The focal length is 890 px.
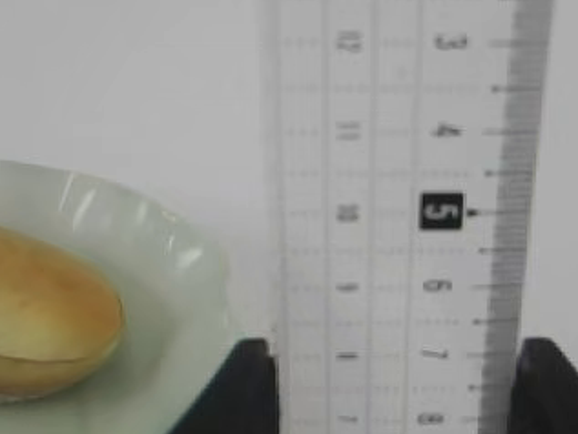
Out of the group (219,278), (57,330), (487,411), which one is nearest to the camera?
(487,411)

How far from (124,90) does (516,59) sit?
506mm

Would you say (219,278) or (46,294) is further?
(219,278)

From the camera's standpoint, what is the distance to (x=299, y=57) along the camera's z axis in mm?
97

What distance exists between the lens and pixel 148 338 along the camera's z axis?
0.399 metres

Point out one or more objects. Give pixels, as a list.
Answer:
- clear ruler (394, 139)

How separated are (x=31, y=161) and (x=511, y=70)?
45.8 centimetres

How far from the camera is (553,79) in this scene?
615 mm

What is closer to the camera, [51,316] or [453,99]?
[453,99]

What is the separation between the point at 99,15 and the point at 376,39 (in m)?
0.587

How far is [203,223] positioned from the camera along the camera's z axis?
19.09 inches

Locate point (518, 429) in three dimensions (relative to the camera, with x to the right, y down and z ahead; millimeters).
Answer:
(25, 24, 98)

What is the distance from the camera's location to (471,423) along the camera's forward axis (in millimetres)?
115

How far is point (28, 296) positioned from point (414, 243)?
0.922 ft

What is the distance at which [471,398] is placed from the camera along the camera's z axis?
113 mm

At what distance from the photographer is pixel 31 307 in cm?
35.9

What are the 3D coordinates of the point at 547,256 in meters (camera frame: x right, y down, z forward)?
(0.140, 0.022, 0.475)

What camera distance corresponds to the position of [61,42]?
2.033 feet
